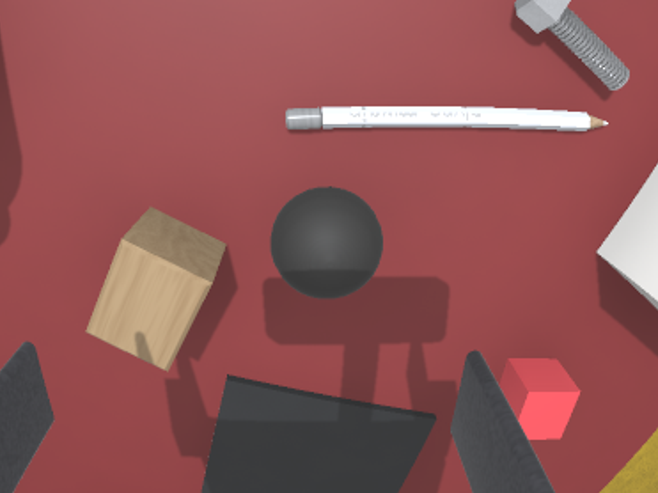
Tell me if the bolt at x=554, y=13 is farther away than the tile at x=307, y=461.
no
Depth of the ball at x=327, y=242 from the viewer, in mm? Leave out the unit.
164
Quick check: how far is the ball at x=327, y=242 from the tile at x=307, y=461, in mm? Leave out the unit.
132
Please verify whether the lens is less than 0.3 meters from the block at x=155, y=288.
yes
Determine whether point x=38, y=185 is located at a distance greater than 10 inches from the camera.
no
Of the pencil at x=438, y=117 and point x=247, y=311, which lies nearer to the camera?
pencil at x=438, y=117
